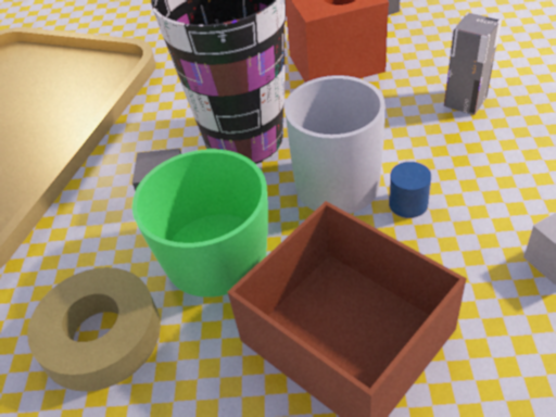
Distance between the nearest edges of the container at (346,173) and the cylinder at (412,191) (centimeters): 0.8cm
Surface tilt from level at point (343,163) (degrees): 89°
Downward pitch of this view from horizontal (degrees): 46°
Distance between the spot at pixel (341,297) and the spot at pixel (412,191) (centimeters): 8.0cm
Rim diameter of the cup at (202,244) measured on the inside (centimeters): 7.2cm
